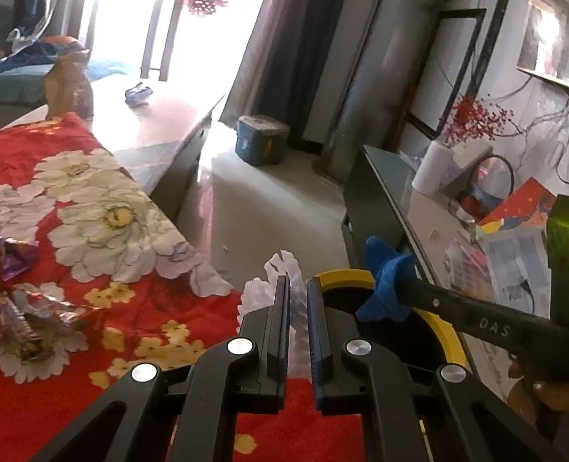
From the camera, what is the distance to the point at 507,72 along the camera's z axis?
88.4 centimetres

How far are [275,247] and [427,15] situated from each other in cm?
164.6

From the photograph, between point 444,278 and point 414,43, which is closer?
point 444,278

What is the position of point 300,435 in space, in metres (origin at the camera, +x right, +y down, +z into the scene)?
(0.010, 0.154, 0.194)

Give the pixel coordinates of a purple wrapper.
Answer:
(3,253)

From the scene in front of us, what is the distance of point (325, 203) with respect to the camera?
5.628ft

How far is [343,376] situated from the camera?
0.233 ft

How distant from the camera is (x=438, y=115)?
1430 mm

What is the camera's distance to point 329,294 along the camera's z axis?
452 mm

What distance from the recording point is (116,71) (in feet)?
5.090

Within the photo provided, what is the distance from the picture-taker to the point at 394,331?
472 millimetres

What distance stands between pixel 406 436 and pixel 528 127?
115.0cm

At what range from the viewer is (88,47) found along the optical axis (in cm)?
187.8

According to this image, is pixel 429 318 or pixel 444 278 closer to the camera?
pixel 429 318

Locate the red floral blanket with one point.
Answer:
(1, 408)

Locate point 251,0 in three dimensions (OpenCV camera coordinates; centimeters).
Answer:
(-31.6, -199.4, 212.2)

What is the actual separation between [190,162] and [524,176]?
4.315 ft

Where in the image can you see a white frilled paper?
(289, 267)

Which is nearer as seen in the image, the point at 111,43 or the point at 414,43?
the point at 414,43

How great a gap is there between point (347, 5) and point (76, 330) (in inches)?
84.21
